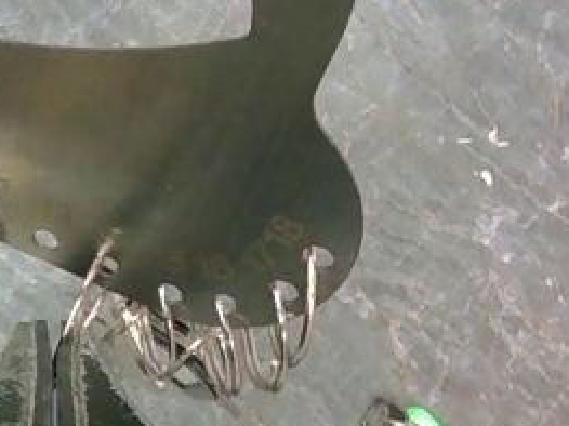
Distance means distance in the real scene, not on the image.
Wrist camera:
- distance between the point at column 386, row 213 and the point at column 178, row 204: 40.7 cm
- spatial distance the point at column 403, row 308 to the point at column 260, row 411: 9.5 cm
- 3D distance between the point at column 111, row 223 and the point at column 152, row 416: 34.8 cm
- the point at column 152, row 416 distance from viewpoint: 45.8 cm
